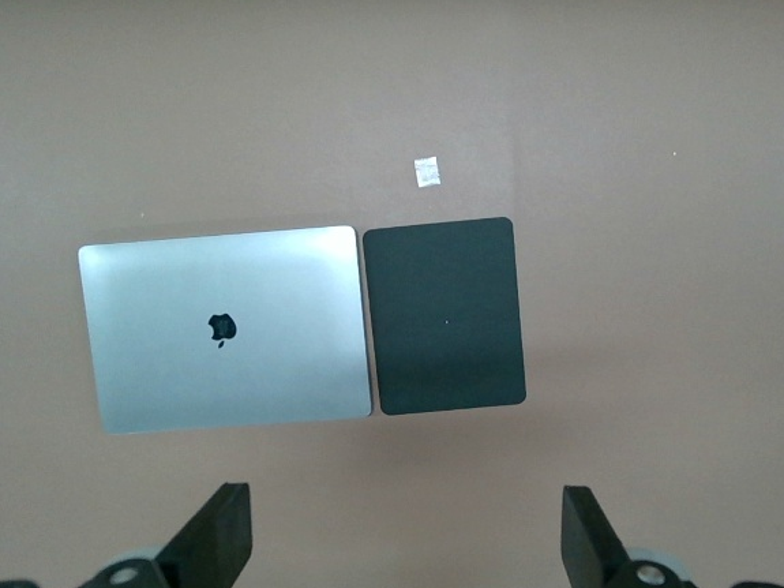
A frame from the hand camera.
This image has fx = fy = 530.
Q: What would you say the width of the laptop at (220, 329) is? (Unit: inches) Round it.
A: The physical width of the laptop at (220, 329) comes out to 8 inches.
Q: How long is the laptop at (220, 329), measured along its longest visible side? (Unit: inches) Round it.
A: In real life, the laptop at (220, 329) is about 12 inches long.
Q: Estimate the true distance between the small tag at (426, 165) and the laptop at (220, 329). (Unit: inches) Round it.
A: The real-world distance between the small tag at (426, 165) and the laptop at (220, 329) is approximately 11 inches.
